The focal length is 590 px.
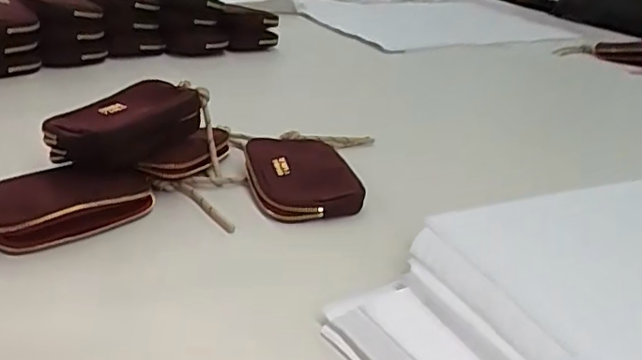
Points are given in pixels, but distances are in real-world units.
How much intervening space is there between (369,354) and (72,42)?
591 millimetres

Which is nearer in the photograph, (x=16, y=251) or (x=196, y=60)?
(x=16, y=251)

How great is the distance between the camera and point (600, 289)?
466 millimetres

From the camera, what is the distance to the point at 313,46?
0.963 metres

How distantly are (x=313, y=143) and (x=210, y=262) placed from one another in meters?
0.187

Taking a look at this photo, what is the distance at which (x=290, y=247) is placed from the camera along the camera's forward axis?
0.442m

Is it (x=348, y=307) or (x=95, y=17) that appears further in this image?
(x=95, y=17)

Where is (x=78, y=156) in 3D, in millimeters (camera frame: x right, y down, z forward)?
(-191, -19, 462)

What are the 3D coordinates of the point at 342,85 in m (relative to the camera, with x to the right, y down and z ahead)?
(0.035, -0.154, 0.957)

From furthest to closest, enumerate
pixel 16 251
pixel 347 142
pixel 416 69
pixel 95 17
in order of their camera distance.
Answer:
1. pixel 416 69
2. pixel 95 17
3. pixel 347 142
4. pixel 16 251

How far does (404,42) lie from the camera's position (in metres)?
1.293

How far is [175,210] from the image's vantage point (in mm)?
476

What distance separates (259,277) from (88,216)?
0.129 meters

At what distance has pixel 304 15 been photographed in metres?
1.149

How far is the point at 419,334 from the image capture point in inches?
13.71

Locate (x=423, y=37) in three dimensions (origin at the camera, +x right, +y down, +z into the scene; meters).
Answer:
(0.235, -0.327, 1.338)

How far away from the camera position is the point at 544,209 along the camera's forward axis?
465 millimetres

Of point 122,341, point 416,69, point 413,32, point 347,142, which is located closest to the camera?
point 122,341

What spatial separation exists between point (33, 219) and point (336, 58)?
0.651 m

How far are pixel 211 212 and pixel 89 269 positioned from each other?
0.105 meters

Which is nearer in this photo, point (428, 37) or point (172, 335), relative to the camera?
point (172, 335)

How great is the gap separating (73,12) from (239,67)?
255 mm

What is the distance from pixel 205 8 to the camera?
0.841 metres
